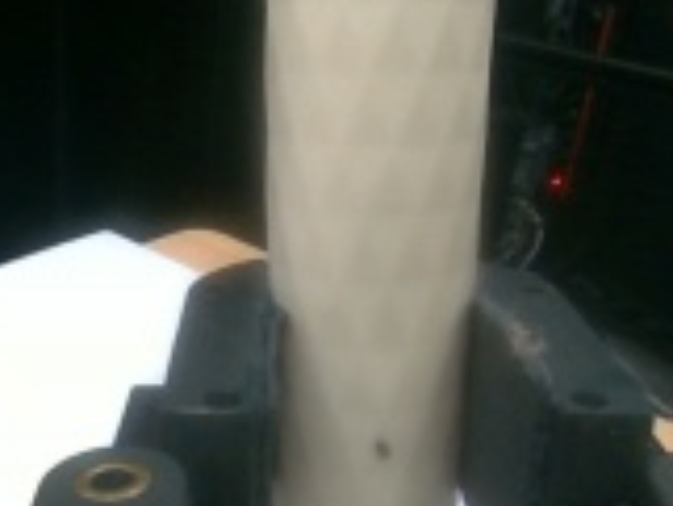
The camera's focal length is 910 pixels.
If I'm looking through this camera, how far away is the brush handle at 378,232? Give it in m. A rough figure will do. Answer in JSON.
=> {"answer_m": 0.09}
Estimate the distance between the camera and the spot at pixel 604,31. Give it in m. A rough figure will do. Answer in JSON.
=> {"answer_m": 2.08}
depth of the spot at pixel 624,135
Give it in m. A rough figure will do. Answer in JSON.
=> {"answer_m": 1.92}
In terms of depth, which comes first from the camera: the spot at pixel 432,441 or the spot at pixel 658,349? Answer in JSON.
=> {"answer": "spot at pixel 432,441"}
